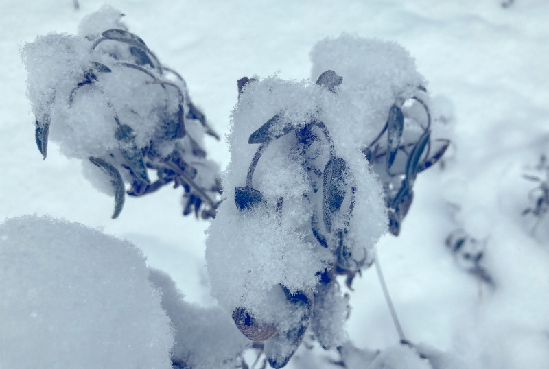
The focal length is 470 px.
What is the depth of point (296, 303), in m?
0.276
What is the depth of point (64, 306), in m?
0.245
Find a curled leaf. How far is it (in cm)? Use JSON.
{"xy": [333, 188], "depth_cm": 24.3}
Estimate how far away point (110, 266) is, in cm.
27.3
